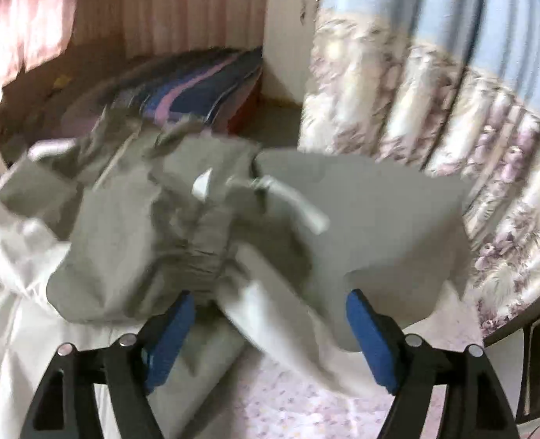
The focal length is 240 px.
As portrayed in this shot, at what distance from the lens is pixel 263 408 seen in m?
0.143

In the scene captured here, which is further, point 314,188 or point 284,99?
point 284,99

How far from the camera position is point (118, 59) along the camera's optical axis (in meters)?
2.338

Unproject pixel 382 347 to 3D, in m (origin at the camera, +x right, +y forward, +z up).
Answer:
(0.040, 0.070, -0.045)

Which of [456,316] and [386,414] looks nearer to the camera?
[386,414]

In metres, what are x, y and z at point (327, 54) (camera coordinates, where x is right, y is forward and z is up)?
(0.092, 0.314, 0.267)

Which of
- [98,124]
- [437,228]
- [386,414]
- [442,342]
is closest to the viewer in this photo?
[437,228]

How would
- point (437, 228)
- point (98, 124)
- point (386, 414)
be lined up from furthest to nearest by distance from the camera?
point (98, 124)
point (386, 414)
point (437, 228)

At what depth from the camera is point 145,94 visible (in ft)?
3.689

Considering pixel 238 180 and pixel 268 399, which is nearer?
pixel 268 399

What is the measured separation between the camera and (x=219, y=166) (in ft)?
0.876

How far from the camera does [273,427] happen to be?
13.2 cm

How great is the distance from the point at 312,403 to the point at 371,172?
17.6 centimetres

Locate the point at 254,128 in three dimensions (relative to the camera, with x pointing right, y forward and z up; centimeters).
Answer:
(-13.5, 192.8, 77.2)

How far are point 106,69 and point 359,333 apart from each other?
3.291m

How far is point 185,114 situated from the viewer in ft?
3.528

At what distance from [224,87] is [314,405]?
4.727 ft

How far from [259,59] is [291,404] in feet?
8.020

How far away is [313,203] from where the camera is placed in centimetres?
17.4

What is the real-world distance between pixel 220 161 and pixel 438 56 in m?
0.332

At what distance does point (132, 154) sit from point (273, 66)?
224.2 centimetres

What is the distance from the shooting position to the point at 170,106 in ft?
3.543

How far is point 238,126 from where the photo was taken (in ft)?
5.202
